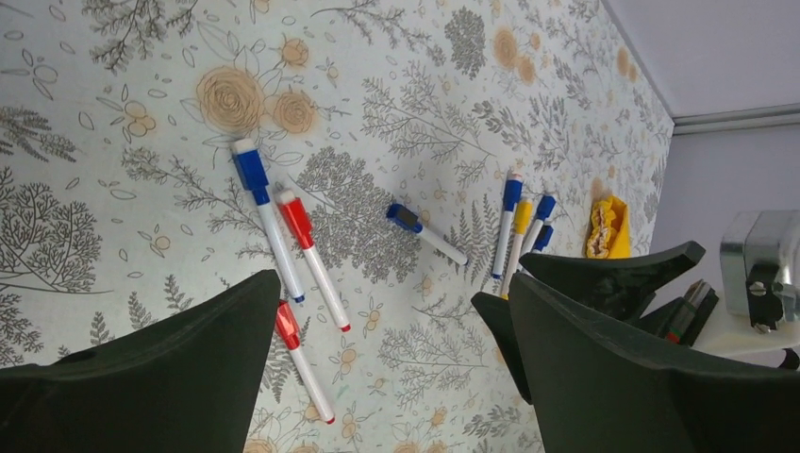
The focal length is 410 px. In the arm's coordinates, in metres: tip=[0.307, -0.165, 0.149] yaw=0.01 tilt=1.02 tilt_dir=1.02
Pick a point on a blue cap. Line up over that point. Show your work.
Blue cap: pixel (401, 216)
Going straight down, the gripper lands at: (250, 247)
Offset right in the picture: about 0.116 m
Offset up in the picture: about 0.018 m
Picture right, in the arm's axes = (cos(yaw), sin(yaw)) = (cos(0.01), sin(0.01)) = (1.000, 0.010)
Picture up, in the arm's axes = (-sin(yaw), cos(yaw)) = (-0.010, 1.000)
Move = offset right * picture right + offset up * picture up = 0.116 * (1.000, 0.010) + 0.018 * (-0.010, 1.000) = (0.116, 0.019) m
Target = tip + move = (0.307, -0.165) + (0.116, 0.019) = (0.423, -0.146) m
Length of the move = sqrt(0.116^2 + 0.019^2) = 0.118 m
Lined up before the move (within 0.02 m)? 0.118 >= 0.02, so no
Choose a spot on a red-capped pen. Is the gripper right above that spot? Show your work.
Red-capped pen: pixel (287, 327)
Going straight down, the gripper lands at: (250, 247)
Offset right in the picture: about 0.019 m
Offset up in the picture: about -0.053 m
Picture right, in the arm's axes = (cos(yaw), sin(yaw)) = (cos(0.01), sin(0.01)) = (1.000, 0.010)
Picture up, in the arm's axes = (-sin(yaw), cos(yaw)) = (-0.010, 1.000)
Move = offset right * picture right + offset up * picture up = 0.019 * (1.000, 0.010) + (-0.053) * (-0.010, 1.000) = (0.020, -0.053) m
Target = tip + move = (0.307, -0.165) + (0.020, -0.053) = (0.327, -0.218) m
Length of the move = sqrt(0.020^2 + (-0.053)^2) = 0.057 m
Lined up (within 0.02 m)? 0.057 >= 0.02, so no
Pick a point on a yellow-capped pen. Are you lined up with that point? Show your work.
Yellow-capped pen: pixel (524, 212)
Going straight down, the gripper lands at: (250, 247)
Offset right in the picture: about 0.291 m
Offset up in the picture: about 0.019 m
Picture right, in the arm's axes = (cos(yaw), sin(yaw)) = (cos(0.01), sin(0.01)) = (1.000, 0.010)
Picture up, in the arm's axes = (-sin(yaw), cos(yaw)) = (-0.010, 1.000)
Move = offset right * picture right + offset up * picture up = 0.291 * (1.000, 0.010) + 0.019 * (-0.010, 1.000) = (0.291, 0.022) m
Target = tip + move = (0.307, -0.165) + (0.291, 0.022) = (0.598, -0.143) m
Length of the move = sqrt(0.291^2 + 0.022^2) = 0.292 m
Lined up (within 0.02 m)? 0.292 >= 0.02, so no
